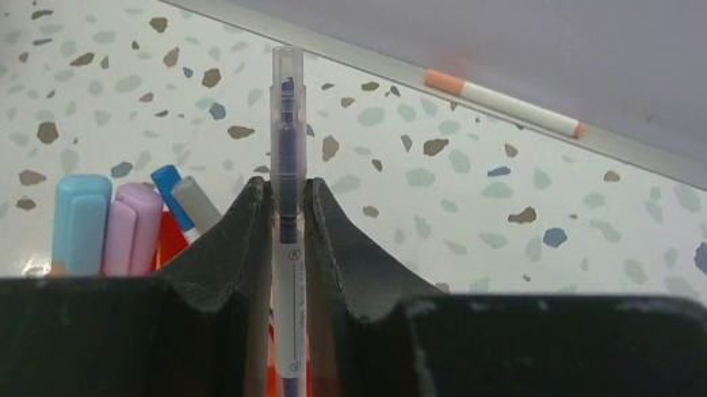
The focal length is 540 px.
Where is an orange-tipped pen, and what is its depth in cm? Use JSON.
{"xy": [505, 103], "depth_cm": 39.8}
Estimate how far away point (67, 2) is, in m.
0.475
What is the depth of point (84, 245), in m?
0.232
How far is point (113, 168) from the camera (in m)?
0.381
